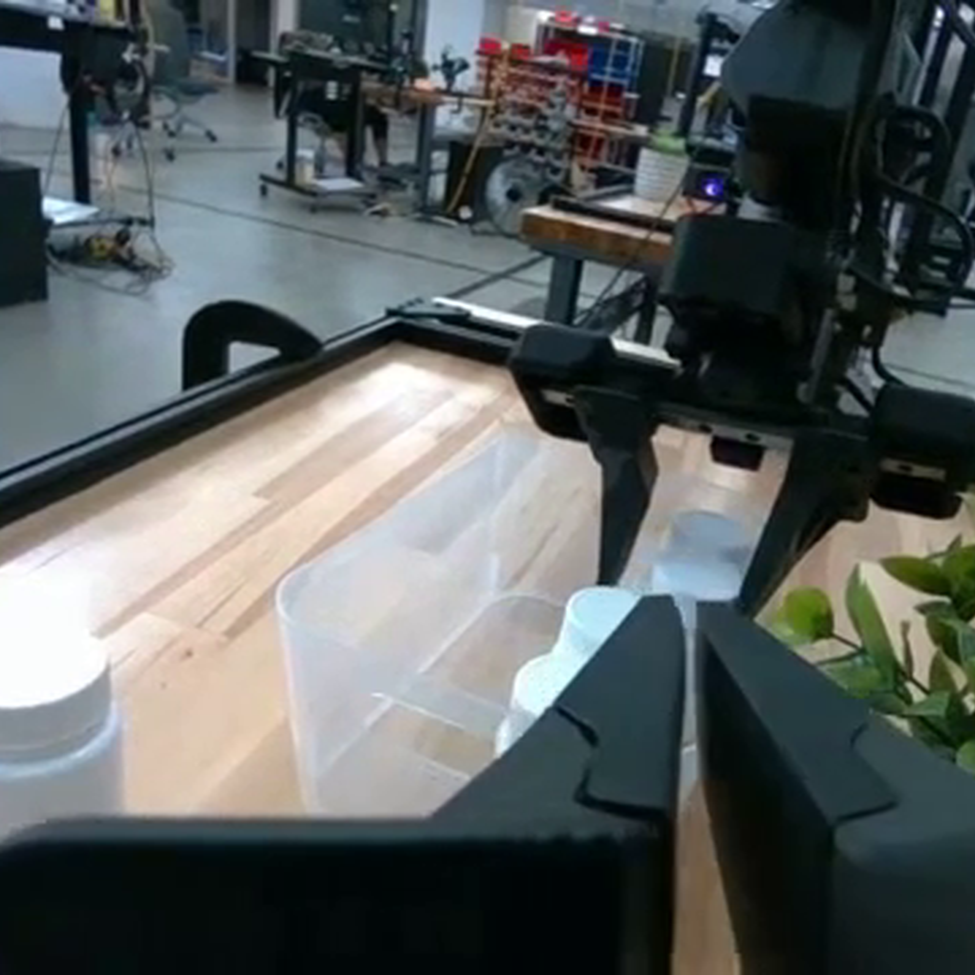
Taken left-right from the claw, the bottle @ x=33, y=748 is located 16.1 cm to the left.
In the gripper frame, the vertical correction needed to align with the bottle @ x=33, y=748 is 8.3 cm down.
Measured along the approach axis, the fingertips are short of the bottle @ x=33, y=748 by 9.2 cm.
